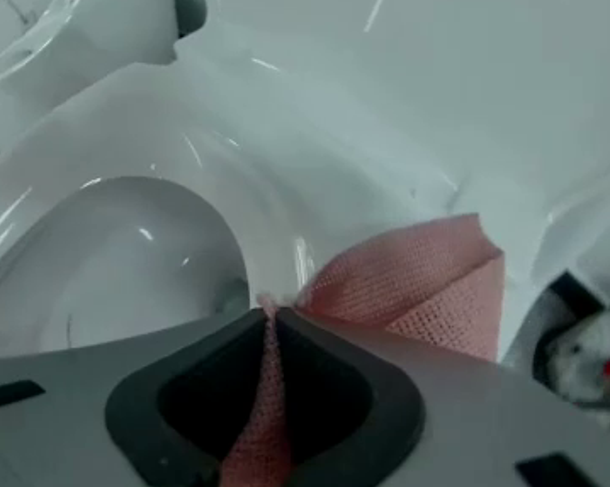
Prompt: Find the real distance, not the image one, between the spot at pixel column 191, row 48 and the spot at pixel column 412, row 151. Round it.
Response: Around 21 cm

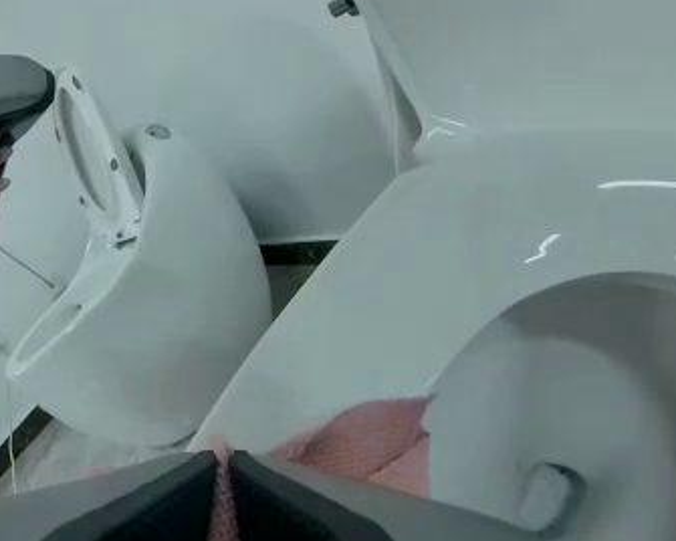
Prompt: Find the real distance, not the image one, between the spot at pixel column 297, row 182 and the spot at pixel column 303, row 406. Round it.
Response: Around 75 cm

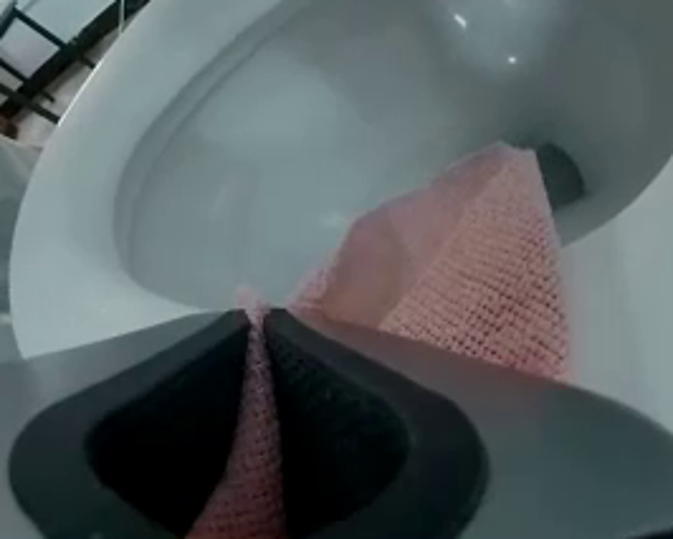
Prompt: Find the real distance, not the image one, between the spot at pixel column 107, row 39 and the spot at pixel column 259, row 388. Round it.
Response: Around 171 cm

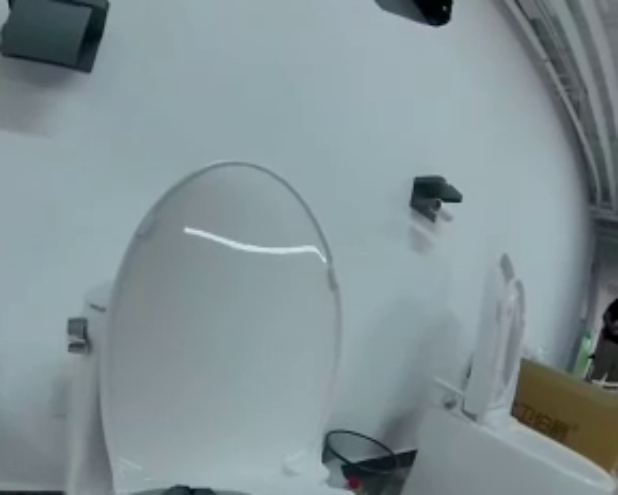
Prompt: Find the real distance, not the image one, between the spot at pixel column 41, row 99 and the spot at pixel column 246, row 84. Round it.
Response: Around 42 cm

